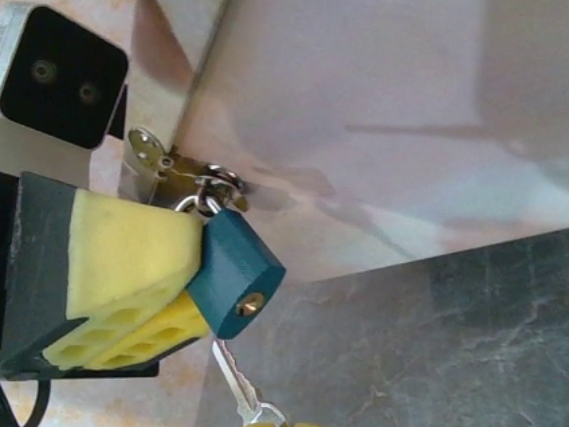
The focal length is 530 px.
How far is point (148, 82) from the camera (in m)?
0.125
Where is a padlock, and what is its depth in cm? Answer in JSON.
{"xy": [231, 274], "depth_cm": 13.0}
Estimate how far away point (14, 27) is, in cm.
17.5
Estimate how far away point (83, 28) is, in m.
0.185
